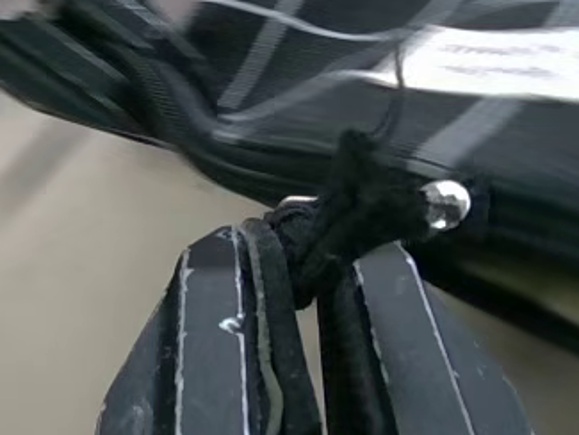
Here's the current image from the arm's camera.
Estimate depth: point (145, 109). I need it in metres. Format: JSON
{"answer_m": 0.147}
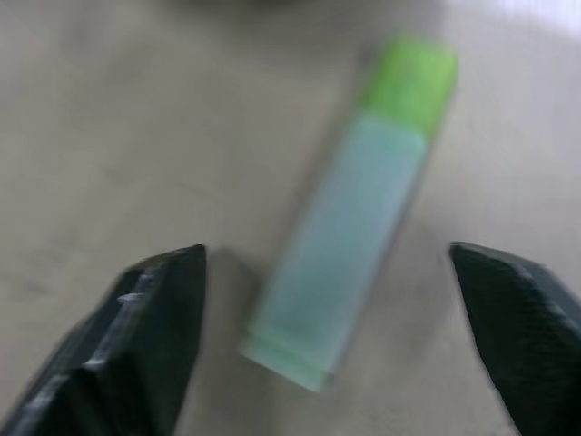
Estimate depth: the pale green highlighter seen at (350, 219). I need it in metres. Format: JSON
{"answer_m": 0.104}
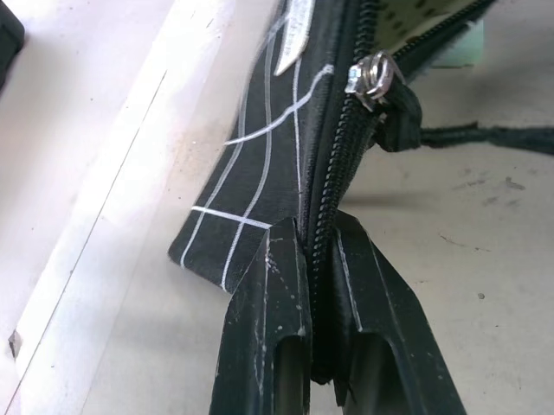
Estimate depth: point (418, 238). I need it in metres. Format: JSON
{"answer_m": 0.141}
